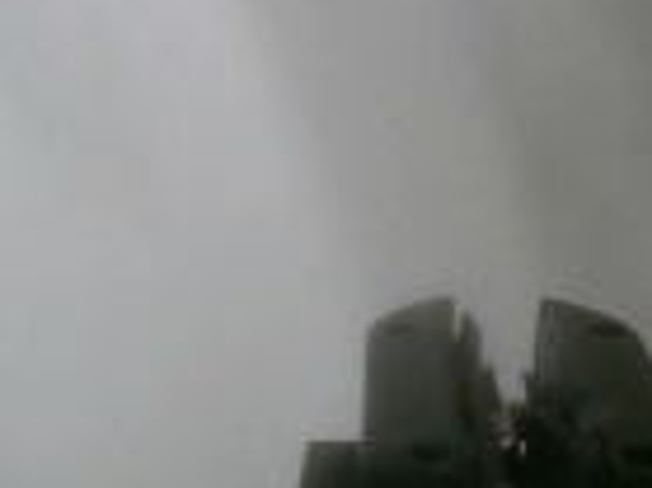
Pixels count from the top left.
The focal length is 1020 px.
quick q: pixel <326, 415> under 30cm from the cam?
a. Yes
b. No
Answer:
a
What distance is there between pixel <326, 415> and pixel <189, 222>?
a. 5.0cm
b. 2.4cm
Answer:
a
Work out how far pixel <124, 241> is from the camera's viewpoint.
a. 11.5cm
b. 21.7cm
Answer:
b
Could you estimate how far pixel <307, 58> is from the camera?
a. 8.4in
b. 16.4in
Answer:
a
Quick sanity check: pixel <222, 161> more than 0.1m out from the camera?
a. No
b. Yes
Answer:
b
